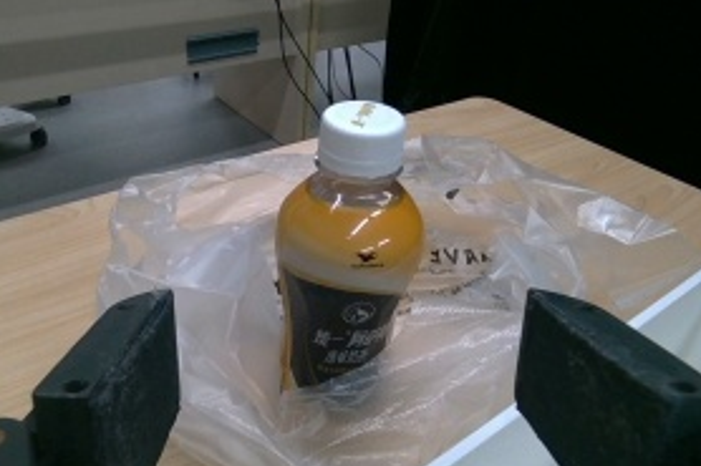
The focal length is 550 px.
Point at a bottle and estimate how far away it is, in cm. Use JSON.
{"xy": [351, 225], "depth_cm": 19.4}
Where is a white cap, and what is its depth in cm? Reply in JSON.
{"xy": [361, 124], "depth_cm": 18.4}
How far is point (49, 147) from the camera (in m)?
1.79
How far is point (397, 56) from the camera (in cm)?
149.0
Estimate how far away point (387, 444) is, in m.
0.18
